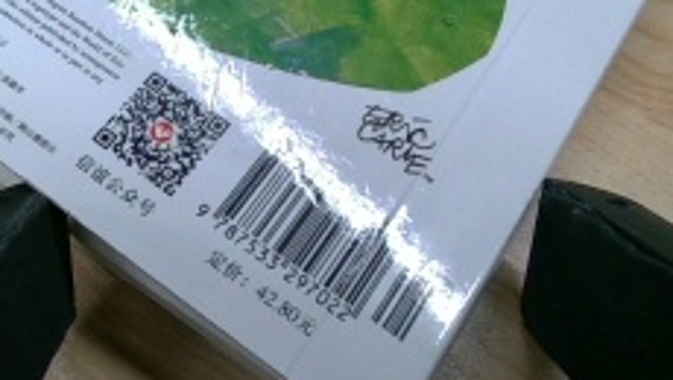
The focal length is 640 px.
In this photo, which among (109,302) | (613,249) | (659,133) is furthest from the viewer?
(659,133)

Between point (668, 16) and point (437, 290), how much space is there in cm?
8.6

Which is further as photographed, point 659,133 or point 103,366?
point 659,133

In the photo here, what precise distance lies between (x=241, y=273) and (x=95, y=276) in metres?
0.034

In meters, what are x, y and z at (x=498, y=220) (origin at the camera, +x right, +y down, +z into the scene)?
(0.021, 0.004, 0.087)

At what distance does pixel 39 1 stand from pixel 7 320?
54mm

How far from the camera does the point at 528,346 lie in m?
0.106

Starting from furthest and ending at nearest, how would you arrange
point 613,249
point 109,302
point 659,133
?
point 659,133, point 109,302, point 613,249

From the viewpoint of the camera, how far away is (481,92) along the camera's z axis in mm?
103

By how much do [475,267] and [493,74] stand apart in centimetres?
3.2

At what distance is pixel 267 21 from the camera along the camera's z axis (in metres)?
0.100

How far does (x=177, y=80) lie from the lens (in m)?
0.094

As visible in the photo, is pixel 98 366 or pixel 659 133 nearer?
pixel 98 366

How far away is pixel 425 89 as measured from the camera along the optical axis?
0.101m

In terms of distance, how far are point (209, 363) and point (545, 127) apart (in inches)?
2.54

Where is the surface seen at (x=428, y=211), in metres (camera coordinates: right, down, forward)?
(0.013, 0.003, 0.094)

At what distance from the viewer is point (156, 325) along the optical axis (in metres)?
0.102

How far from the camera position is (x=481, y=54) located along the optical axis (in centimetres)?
10.6

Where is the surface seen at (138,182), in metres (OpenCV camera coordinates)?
(-0.028, -0.001, 0.088)

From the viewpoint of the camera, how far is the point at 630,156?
12.2cm

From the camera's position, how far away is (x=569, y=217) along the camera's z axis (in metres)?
0.085

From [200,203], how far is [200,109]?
0.57 inches

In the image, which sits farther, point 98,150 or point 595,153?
point 595,153
